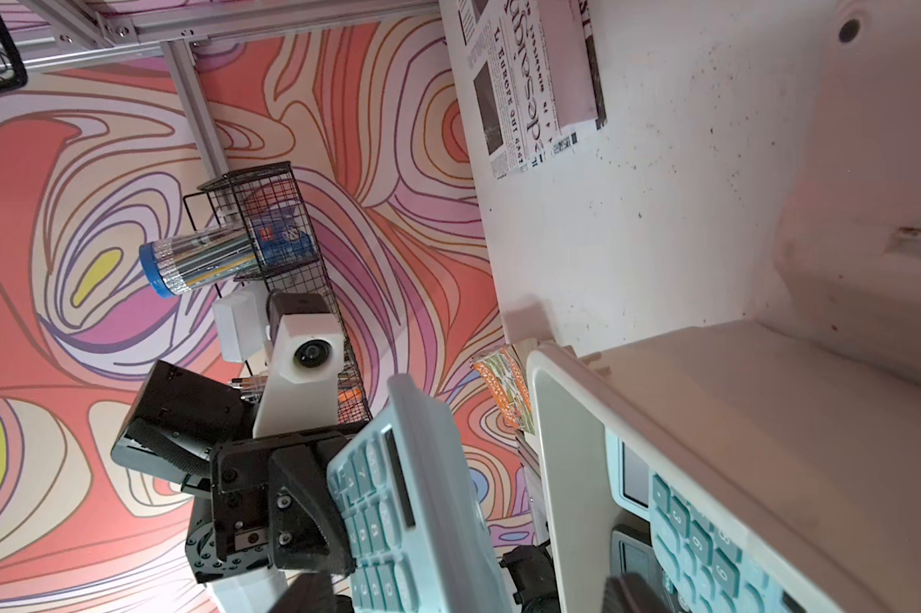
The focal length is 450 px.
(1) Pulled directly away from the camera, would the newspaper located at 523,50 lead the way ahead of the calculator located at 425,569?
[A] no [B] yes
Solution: B
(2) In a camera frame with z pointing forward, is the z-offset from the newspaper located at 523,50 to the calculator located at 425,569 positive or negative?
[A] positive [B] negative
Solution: B
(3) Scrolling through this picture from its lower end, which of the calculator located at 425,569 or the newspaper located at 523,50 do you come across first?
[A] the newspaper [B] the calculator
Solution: B
